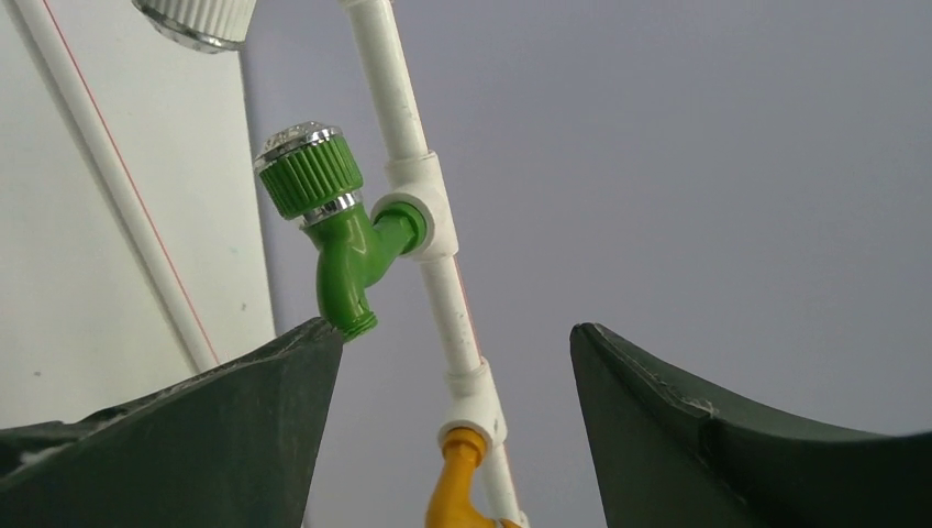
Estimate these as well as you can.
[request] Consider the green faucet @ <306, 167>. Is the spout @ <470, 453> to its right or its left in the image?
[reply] Right.
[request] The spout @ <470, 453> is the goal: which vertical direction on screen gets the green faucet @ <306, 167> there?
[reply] Down.
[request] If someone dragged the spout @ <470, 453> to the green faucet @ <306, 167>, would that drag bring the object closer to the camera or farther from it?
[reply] Closer.
